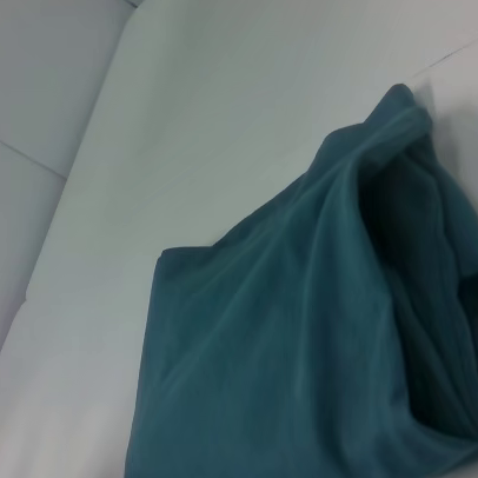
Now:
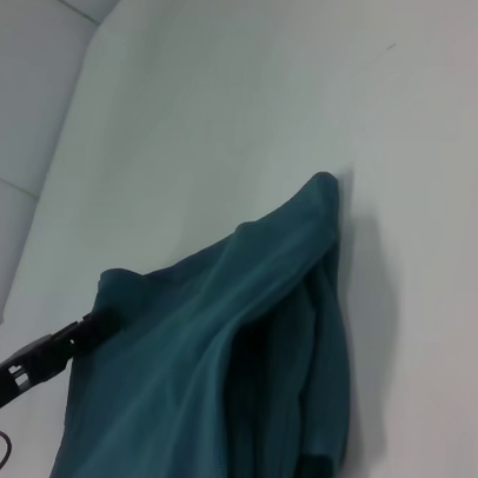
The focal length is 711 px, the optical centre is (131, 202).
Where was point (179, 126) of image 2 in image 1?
[217, 119]
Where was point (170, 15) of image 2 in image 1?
[211, 4]
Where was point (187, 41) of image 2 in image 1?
[229, 32]
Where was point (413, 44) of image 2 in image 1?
[473, 55]
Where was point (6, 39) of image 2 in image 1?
[42, 17]
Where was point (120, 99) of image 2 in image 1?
[155, 85]
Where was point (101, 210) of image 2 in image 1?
[131, 197]
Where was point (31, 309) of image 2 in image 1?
[54, 290]
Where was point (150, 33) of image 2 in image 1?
[189, 20]
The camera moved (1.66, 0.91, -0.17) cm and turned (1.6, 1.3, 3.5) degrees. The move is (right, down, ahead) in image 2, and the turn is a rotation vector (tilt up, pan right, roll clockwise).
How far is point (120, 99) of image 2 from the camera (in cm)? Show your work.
Same point in image 1: (155, 85)
Lens distortion: small
Without the rotation = (155, 85) rotated by (-1.6, -1.3, -3.5) degrees = (132, 105)
Shift in x = 132 − 120 = 12 px
Pixels from centre = 132 − 131 = 1 px
Depth = (focal length × move right − pixels from centre × move ahead) / shift = (711 × 1.66 − 1 × (-0.17)) / 12 = (1180.26 − (-0.17)) / 12 = 1180.43 / 12 = 98.4 cm
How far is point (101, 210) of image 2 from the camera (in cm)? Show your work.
Same point in image 1: (131, 197)
Lens distortion: small
Without the rotation = (131, 197) rotated by (-1.6, -1.3, -3.5) degrees = (115, 217)
Shift in x = 115 − 101 = 14 px
Pixels from centre = 115 − 131 = -16 px
Depth = (focal length × move right − pixels from centre × move ahead) / shift = (711 × 1.66 − (-16) × (-0.17)) / 14 = (1180.26 − 2.72) / 14 = 1177.54 / 14 = 84.1 cm
